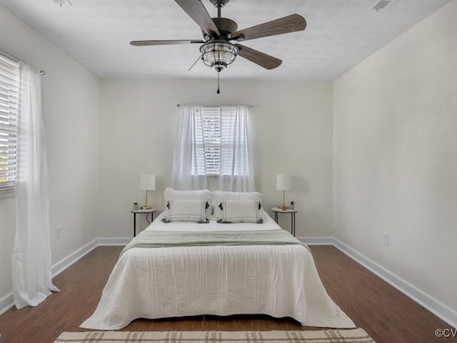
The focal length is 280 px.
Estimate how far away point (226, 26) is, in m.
2.033
